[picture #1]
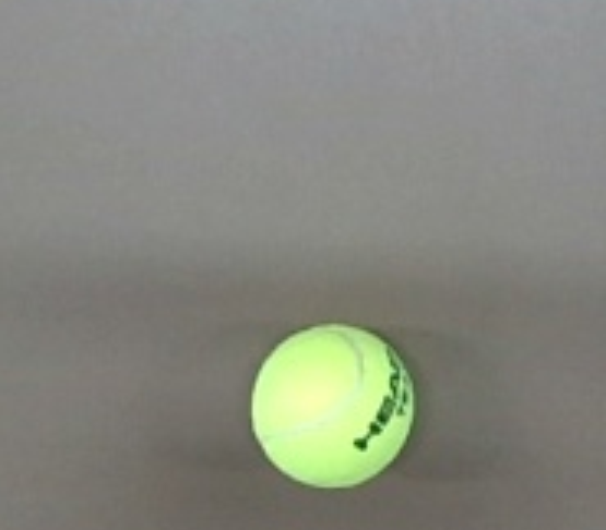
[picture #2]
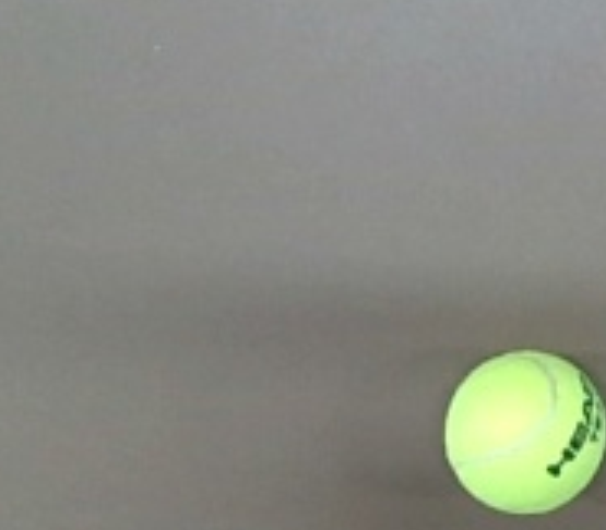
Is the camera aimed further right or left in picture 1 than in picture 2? right
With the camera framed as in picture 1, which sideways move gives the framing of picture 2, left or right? left
